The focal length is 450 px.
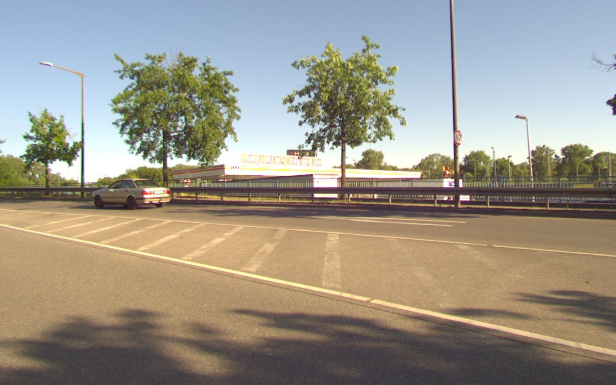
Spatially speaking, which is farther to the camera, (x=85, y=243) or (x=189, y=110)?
(x=189, y=110)

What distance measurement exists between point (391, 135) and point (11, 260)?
47.7 feet

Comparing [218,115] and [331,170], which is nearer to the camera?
[218,115]

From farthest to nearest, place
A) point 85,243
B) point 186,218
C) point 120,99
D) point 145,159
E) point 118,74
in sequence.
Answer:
point 145,159 → point 118,74 → point 120,99 → point 186,218 → point 85,243

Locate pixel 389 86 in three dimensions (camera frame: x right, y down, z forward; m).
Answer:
(3.68, -4.67, 19.72)

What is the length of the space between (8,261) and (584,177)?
1814cm

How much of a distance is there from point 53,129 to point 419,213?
1167 inches

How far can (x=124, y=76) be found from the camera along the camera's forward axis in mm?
26155

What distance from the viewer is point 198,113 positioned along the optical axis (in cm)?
3039

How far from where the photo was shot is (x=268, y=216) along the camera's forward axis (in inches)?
655

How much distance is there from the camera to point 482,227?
38.3ft

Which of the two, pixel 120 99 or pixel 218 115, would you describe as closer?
pixel 120 99

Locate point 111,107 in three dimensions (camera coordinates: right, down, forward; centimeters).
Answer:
(-1077, -456, 2501)

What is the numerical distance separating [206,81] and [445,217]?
1786cm

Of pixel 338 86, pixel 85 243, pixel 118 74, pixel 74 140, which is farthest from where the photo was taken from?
pixel 74 140

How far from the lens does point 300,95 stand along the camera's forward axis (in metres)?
19.0

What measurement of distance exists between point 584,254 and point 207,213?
14.5 meters

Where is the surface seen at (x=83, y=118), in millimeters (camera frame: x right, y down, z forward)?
(-15372, -4995, 31331)

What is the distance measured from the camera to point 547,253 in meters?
7.82

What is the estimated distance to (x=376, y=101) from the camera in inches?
845

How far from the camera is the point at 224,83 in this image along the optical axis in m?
27.9

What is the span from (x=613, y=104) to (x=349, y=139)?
1041 centimetres

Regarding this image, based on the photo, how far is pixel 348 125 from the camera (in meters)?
19.4
